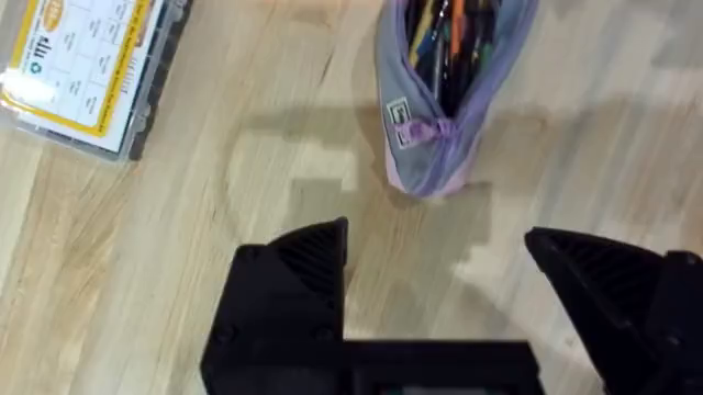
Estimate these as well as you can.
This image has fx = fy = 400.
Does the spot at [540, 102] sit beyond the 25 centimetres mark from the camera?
yep
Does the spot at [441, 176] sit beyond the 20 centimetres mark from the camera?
yep
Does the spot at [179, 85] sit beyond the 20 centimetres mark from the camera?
yep
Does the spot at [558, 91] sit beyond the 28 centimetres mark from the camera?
yep
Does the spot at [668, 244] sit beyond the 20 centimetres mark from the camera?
yep
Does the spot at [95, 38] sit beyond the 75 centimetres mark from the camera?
nope
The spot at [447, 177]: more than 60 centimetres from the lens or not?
nope
